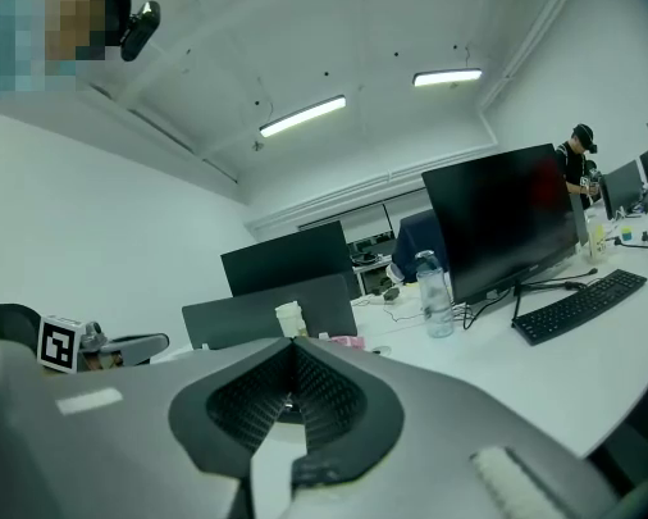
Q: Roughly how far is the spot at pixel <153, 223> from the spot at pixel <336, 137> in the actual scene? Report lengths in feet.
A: 10.7 ft.
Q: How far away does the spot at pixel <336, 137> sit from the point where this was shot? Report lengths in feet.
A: 10.5 ft.
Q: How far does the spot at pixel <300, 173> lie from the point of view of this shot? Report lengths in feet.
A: 11.1 ft.
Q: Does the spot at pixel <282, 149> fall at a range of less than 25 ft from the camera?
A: Yes.
